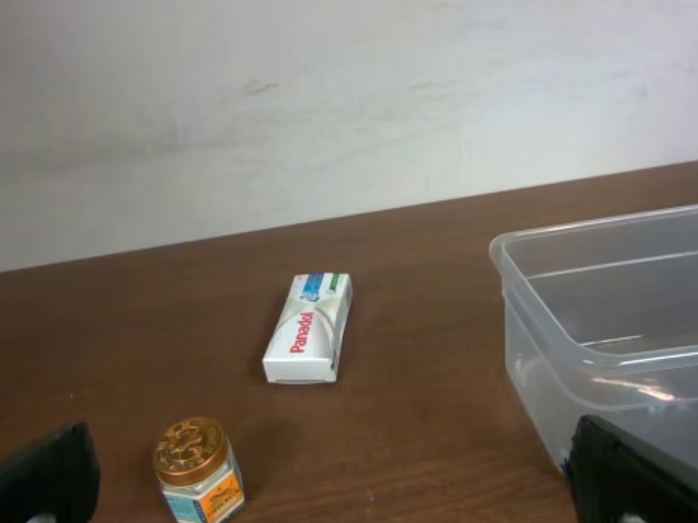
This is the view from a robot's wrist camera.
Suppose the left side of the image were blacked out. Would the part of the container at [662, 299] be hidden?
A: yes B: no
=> B
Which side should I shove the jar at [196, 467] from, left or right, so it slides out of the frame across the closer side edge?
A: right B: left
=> A
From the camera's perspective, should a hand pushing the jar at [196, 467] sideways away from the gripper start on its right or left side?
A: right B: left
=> A
